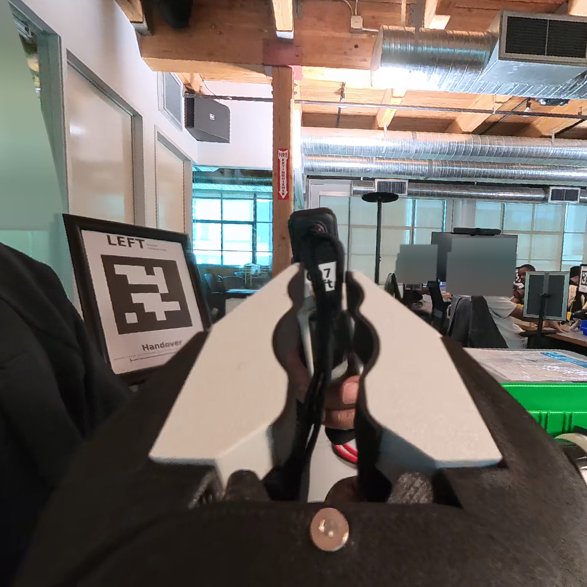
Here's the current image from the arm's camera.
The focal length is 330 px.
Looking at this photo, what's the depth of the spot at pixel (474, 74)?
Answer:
about 240.9 centimeters
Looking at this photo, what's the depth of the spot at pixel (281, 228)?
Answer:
about 314.7 centimeters
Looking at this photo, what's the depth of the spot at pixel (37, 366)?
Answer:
about 28.1 centimeters
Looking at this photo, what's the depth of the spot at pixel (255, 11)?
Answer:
about 298.4 centimeters
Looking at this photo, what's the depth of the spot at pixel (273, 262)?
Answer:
about 317.0 centimeters
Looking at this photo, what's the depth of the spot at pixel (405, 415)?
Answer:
about 7.0 centimeters
